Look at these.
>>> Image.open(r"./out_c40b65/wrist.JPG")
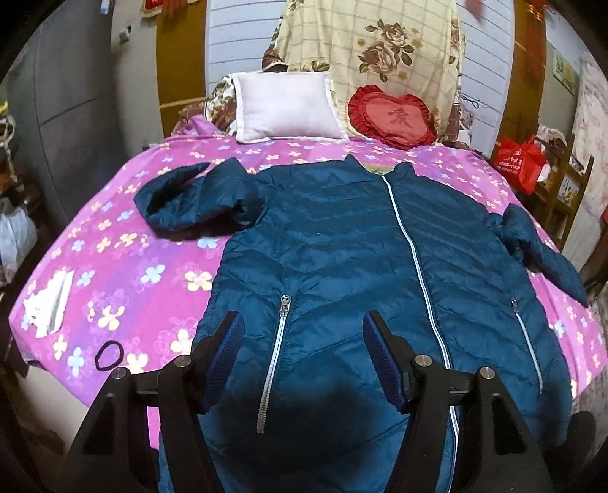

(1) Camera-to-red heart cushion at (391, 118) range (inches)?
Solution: about 35.2 inches
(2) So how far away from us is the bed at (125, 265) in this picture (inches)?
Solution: about 11.6 inches
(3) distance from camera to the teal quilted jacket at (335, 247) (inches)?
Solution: about 12.3 inches
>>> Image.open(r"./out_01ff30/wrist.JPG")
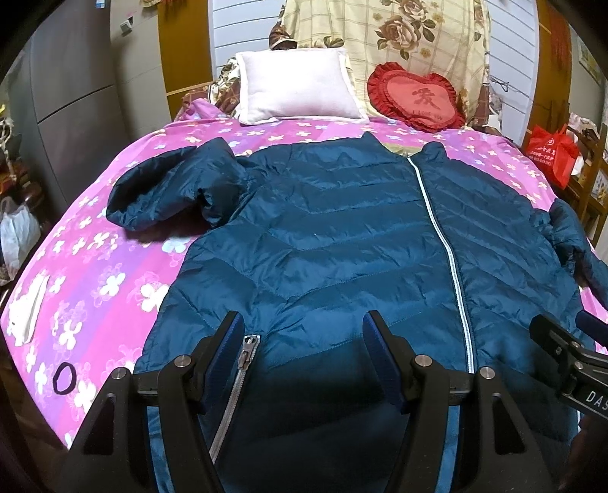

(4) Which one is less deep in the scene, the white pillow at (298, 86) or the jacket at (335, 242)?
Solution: the jacket
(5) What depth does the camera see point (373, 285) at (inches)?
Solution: about 7.3 inches
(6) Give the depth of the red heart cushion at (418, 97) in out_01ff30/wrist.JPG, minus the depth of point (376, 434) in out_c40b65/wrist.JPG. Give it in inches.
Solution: 22.6 inches
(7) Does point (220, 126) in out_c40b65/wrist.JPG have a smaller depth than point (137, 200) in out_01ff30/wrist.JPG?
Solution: no
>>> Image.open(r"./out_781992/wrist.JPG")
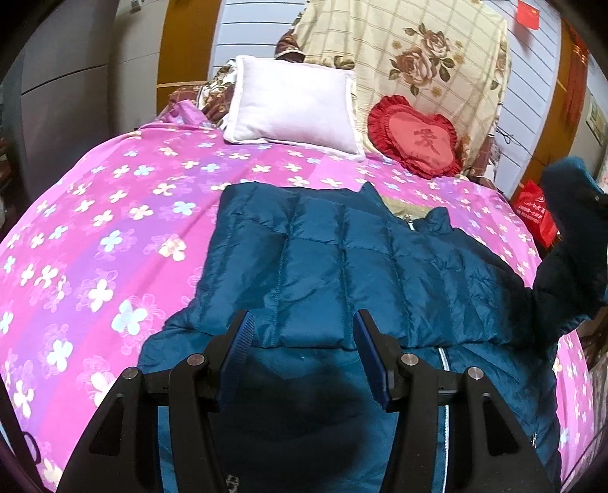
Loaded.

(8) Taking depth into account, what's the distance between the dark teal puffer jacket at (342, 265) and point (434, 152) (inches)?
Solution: about 32.6 inches
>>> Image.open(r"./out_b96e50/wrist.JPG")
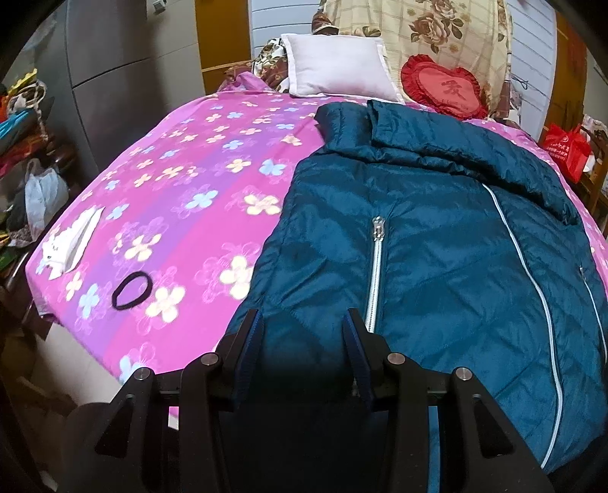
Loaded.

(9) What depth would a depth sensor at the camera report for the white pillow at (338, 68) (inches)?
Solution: about 24.0 inches
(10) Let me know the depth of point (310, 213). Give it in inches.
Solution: about 7.7 inches
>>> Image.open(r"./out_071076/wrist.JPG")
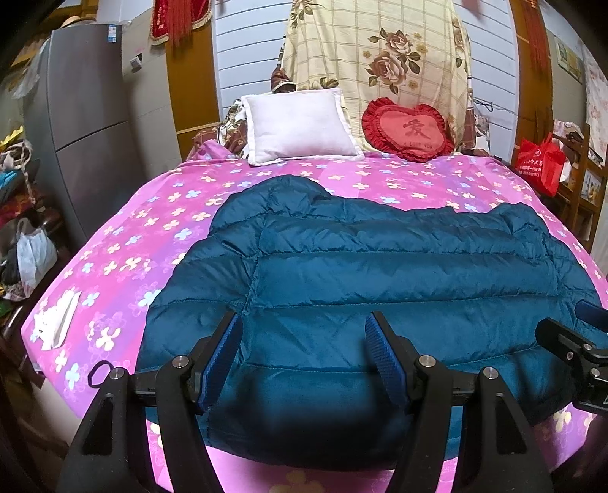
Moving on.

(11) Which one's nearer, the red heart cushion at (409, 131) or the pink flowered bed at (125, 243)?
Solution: the pink flowered bed
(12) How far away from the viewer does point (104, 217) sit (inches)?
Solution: about 35.2 inches
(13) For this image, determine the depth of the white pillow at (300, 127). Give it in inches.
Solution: about 29.5 inches
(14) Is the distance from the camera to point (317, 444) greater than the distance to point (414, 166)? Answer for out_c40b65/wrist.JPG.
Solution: no
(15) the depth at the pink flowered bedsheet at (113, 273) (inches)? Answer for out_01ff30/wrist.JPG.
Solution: about 8.9 inches
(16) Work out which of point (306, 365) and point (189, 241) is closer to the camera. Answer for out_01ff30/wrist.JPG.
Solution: point (306, 365)
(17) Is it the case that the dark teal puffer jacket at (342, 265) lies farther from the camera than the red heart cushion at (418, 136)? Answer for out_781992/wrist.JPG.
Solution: no
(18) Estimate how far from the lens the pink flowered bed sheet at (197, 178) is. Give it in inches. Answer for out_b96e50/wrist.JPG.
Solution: about 11.8 inches
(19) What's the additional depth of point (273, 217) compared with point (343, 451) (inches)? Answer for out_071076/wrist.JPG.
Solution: about 5.9 inches
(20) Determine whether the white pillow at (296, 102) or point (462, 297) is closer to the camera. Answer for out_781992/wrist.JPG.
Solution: point (462, 297)
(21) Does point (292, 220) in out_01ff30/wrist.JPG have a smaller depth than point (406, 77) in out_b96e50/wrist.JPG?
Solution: yes
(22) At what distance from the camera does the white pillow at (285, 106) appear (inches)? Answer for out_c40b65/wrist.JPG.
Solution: about 28.4 inches
